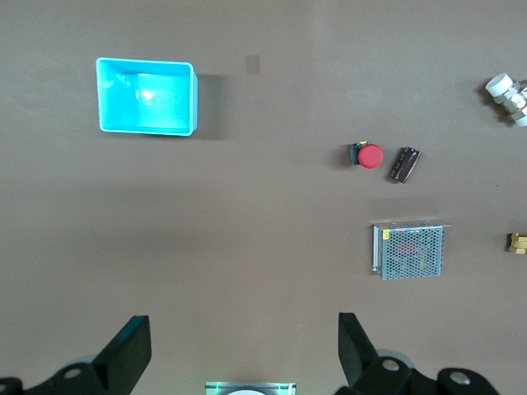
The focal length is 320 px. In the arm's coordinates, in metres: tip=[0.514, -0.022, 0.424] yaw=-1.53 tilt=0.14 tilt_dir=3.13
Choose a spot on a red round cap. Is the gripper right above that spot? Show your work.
Red round cap: pixel (370, 154)
Where the gripper would land: (261, 181)
Offset right in the image ≈ 0.173 m
Offset up in the image ≈ 0.051 m
Image right, in the arm's axes = (cos(yaw), sin(yaw)) = (cos(-1.53), sin(-1.53)) = (0.041, -0.999)
Image up, in the arm's axes = (-sin(yaw), cos(yaw)) = (0.999, 0.041)
Move = offset right × image right + offset up × image up = 0.173 × (0.041, -0.999) + 0.051 × (0.999, 0.041) = (0.058, -0.171) m
Target = tip + move = (0.514, -0.022) + (0.058, -0.171) = (0.572, -0.193) m
Distance to move = √(0.058² + (-0.171)²) = 0.181 m
Lined up (within 0.02 m)? 0.181 ≥ 0.02, so no
